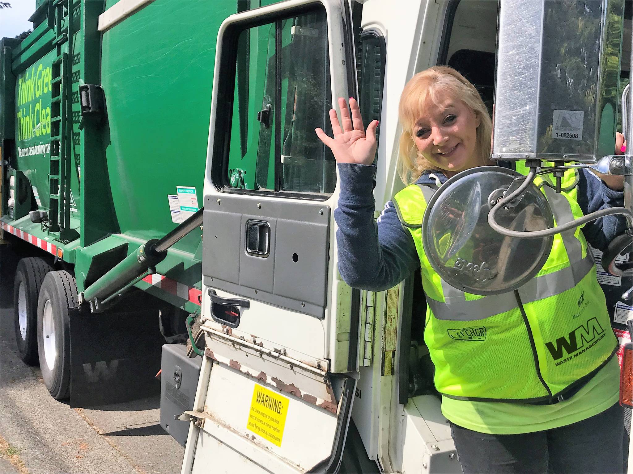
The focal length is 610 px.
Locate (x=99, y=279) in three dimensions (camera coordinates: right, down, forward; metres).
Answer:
(-1.23, 0.24, 3.47)

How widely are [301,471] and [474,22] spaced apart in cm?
146

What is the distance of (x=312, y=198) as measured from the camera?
182 cm

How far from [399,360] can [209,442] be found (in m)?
0.92

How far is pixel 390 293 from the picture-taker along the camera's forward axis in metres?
1.70

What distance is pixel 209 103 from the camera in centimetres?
257

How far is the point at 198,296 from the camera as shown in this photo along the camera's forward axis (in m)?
2.73

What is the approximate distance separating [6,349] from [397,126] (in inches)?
189

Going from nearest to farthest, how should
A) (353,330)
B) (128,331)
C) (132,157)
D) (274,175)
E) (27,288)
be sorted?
(353,330) → (274,175) → (132,157) → (128,331) → (27,288)

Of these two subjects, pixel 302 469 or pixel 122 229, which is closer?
pixel 302 469

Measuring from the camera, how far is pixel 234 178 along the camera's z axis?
226 cm

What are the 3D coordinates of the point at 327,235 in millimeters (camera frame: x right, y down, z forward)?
(31, -4, 1715)

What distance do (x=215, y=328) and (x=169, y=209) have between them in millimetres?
995

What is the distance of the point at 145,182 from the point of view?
3.23 m

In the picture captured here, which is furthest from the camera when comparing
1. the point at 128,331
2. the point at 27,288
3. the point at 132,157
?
the point at 27,288

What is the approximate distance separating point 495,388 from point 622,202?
488mm

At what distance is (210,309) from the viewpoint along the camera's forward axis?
2223 millimetres

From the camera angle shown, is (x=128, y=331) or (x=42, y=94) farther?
(x=42, y=94)

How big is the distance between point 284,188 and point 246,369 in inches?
25.3

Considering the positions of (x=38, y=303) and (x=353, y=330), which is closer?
(x=353, y=330)

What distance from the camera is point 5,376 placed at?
15.0ft

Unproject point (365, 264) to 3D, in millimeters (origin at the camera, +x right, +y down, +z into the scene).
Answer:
(109, 60, 1353)

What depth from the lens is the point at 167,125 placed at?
2.93 metres
